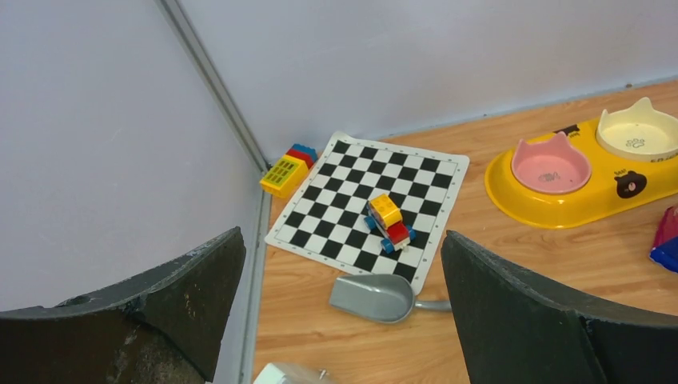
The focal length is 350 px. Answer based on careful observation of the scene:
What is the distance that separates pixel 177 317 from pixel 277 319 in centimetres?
55.2

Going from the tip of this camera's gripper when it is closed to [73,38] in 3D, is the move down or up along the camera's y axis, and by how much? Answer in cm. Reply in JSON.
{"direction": "up", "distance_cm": 20.2}

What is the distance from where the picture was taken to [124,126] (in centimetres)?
45.5

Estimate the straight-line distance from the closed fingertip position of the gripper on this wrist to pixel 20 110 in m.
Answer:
0.371

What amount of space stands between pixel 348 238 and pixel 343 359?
0.222 m

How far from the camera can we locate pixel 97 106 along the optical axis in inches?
16.43

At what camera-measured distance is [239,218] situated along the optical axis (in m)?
0.731

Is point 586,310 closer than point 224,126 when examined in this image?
Yes

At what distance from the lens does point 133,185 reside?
45.3cm

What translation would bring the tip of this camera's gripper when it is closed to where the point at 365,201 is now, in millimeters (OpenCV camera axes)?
(44, -5, 576)

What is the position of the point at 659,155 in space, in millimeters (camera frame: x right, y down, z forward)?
(529, -67, 576)

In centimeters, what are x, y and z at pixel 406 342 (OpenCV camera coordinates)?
(9.4, 22.6, 53.1)

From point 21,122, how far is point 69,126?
0.164 ft

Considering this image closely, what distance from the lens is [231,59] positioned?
70.1cm

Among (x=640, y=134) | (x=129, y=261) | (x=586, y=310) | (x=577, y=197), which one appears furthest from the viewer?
(x=640, y=134)

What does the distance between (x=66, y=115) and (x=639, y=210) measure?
838 mm

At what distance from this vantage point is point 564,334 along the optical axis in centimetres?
6.7

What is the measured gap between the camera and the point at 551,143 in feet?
2.137

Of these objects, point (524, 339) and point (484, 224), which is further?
point (484, 224)

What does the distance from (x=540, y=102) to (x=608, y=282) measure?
0.456m

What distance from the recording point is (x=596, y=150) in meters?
0.623

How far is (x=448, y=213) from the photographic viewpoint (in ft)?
2.166

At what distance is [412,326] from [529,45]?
23.97 inches

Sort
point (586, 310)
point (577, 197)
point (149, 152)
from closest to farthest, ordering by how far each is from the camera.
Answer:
point (586, 310) < point (149, 152) < point (577, 197)

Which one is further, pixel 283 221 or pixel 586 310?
pixel 283 221

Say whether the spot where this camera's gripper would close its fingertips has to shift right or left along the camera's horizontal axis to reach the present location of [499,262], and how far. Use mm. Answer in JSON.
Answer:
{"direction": "right", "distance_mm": 49}

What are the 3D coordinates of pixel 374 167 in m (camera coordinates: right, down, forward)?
(0.066, -0.063, 0.782)
